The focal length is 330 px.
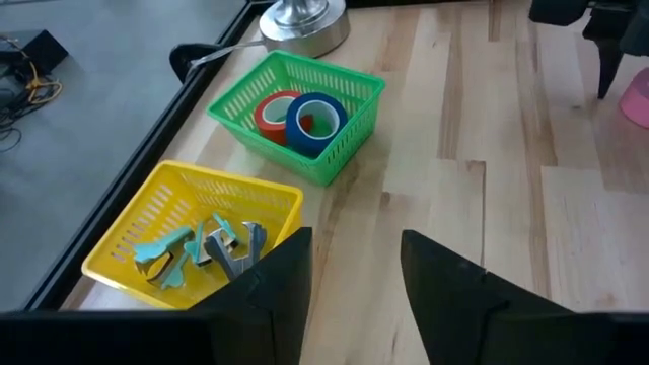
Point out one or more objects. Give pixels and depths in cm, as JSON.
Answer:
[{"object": "green bin", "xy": [343, 152], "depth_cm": 31.1}, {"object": "yellow bin", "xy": [193, 238], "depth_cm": 31.6}]

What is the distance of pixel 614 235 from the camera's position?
9.44 inches

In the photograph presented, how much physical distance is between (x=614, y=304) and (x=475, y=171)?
0.135 metres

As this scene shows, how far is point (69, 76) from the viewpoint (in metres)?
2.634

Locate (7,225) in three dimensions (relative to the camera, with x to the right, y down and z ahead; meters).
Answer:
(-1.682, 0.202, 1.712)

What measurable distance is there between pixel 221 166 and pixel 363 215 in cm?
18.3

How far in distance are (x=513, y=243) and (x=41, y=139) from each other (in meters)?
2.829

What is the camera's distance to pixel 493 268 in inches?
9.67

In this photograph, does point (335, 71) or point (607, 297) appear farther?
point (335, 71)

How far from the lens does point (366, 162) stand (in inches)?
13.04

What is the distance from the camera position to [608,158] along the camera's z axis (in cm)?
27.4

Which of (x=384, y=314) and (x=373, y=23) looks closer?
(x=384, y=314)

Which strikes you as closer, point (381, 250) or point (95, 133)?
point (381, 250)

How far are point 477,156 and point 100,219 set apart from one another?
0.394 meters

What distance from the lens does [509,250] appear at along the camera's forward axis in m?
0.250

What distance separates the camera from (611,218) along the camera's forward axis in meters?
0.247

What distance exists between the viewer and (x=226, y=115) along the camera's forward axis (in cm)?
35.5

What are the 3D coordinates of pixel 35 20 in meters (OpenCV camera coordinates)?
(-2.936, -1.678, 3.284)
